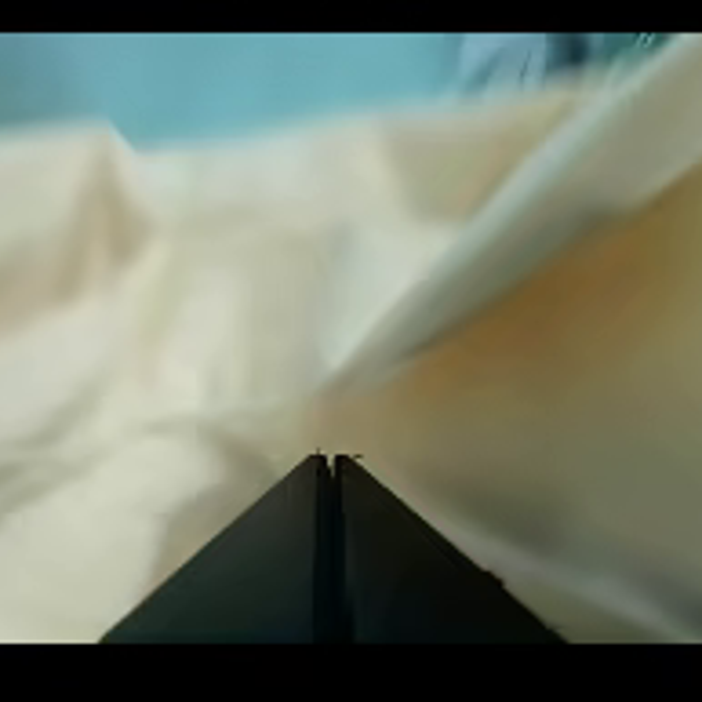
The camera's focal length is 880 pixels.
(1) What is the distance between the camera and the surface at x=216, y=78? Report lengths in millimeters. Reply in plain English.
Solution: Estimated at 228 mm.
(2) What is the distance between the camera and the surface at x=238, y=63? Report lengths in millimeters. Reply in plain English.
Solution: Estimated at 232 mm.
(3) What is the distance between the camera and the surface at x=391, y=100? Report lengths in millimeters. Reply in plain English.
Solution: Estimated at 273 mm.
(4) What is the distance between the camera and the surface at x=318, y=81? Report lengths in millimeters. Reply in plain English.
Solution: Estimated at 252 mm.
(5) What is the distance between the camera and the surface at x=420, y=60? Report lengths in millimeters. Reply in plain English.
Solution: Estimated at 280 mm.
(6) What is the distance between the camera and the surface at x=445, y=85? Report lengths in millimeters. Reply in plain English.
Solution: Estimated at 291 mm.
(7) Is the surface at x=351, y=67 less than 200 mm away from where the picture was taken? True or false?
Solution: false
